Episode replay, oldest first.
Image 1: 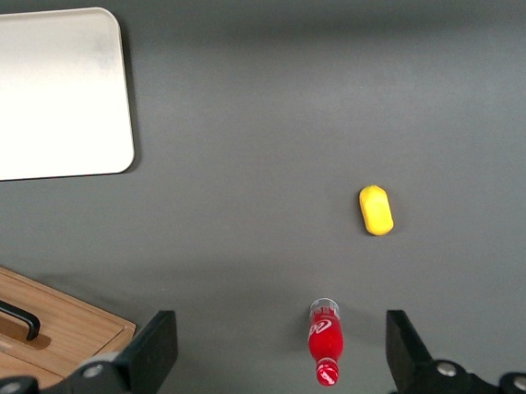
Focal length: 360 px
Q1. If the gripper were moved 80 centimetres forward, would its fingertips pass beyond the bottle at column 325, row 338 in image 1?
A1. Yes

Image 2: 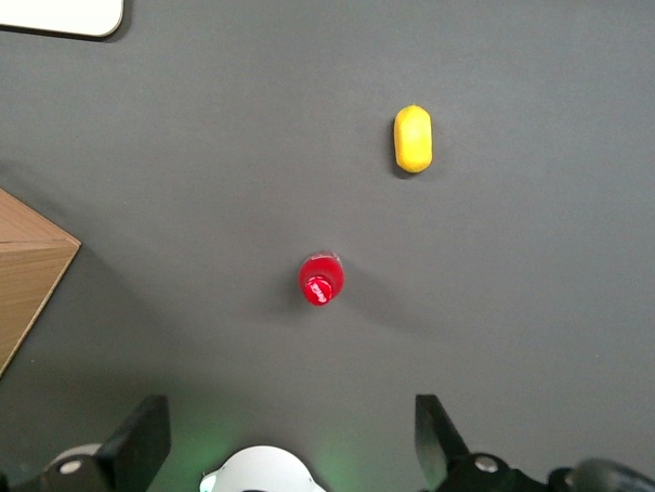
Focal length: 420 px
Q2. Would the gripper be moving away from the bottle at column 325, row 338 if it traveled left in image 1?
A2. Yes

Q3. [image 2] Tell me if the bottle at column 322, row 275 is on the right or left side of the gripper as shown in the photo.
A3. Right

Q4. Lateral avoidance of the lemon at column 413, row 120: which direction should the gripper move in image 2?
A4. Left

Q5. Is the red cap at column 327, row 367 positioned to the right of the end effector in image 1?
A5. Yes

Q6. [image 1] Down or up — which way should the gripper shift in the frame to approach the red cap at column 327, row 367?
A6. Down

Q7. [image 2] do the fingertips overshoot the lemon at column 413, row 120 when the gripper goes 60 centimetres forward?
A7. Yes

